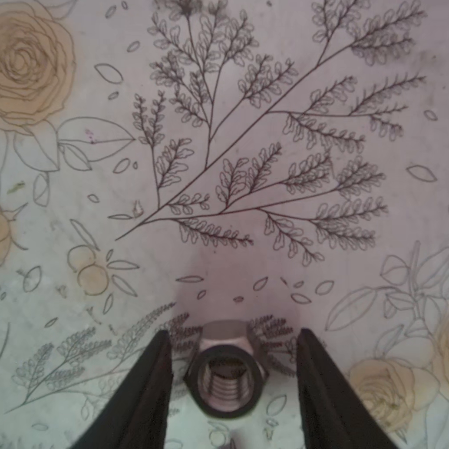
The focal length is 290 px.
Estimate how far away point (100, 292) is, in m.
0.102
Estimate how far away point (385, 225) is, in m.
0.098
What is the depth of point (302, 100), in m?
0.096
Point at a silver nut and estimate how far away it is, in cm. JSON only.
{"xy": [226, 377], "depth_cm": 10.1}
